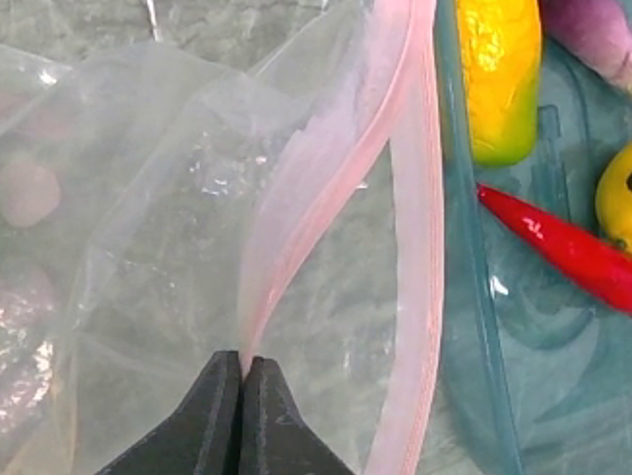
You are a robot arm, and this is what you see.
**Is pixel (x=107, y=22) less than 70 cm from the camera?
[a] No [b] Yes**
b

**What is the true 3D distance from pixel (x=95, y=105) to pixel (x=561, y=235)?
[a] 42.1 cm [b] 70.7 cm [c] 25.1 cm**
c

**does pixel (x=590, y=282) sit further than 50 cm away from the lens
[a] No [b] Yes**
a

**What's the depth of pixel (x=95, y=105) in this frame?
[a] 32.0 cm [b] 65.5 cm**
a

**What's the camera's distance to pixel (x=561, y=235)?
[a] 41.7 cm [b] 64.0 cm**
a

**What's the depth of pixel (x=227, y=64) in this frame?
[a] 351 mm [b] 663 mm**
a

